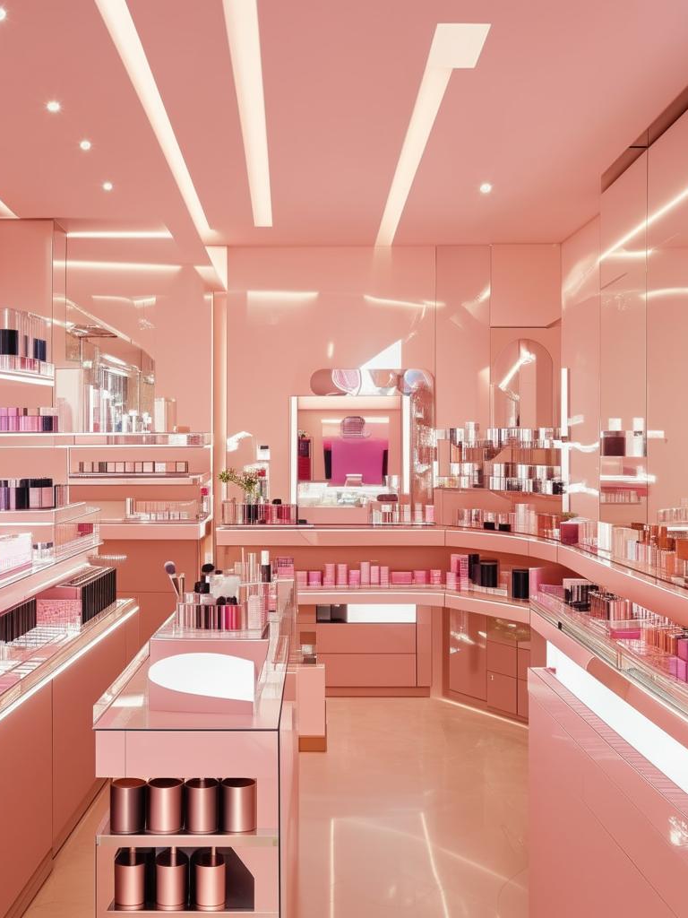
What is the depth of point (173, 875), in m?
2.299
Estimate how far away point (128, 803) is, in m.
2.307
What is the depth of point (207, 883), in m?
2.295
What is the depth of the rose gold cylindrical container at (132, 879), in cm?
228.5
